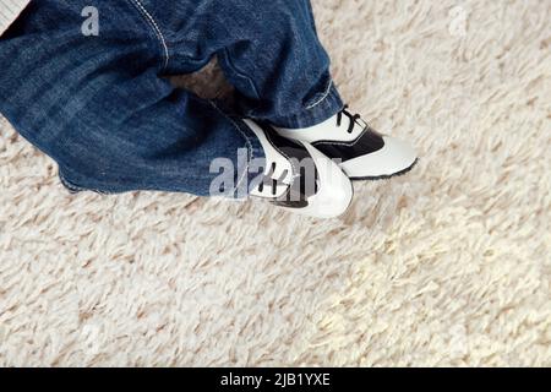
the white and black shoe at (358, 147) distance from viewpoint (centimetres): 59.0
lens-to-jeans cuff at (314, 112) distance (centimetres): 56.4
